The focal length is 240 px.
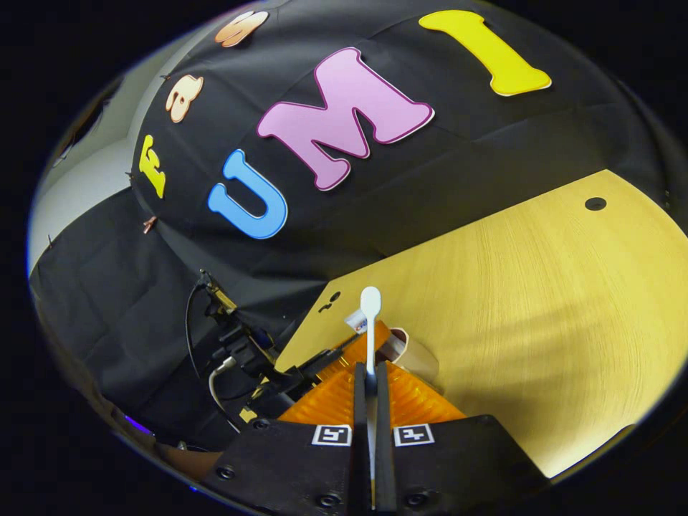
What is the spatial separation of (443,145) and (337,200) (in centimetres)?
30.4

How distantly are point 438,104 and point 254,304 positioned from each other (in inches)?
42.38

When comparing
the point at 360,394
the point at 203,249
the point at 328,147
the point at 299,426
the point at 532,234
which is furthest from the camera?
the point at 203,249

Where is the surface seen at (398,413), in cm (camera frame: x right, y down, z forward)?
(2.2, 7.9, 7.9)

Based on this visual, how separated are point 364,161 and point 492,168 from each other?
28.8cm

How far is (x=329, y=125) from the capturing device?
1.422 ft

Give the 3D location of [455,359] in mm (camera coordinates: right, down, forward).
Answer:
(166, 176, 291)

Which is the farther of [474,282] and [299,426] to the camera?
[474,282]

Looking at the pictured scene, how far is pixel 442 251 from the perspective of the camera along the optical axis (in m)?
0.543

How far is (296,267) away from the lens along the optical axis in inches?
32.93

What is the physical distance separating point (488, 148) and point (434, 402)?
19.93 inches

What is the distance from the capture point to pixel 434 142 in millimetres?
396

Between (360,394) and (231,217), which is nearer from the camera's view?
(360,394)

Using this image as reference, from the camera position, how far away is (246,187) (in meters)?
0.625

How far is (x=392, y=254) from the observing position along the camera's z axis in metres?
0.674

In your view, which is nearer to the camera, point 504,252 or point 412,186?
point 504,252

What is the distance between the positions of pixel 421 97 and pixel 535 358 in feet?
1.764

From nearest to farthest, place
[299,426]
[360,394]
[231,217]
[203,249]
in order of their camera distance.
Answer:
[299,426] < [360,394] < [231,217] < [203,249]

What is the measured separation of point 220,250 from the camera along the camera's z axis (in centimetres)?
88.5

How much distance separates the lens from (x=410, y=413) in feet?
0.257

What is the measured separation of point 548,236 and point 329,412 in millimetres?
474

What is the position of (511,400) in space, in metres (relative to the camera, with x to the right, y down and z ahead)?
(0.198, 0.197, 0.172)

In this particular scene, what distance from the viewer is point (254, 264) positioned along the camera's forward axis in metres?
0.876
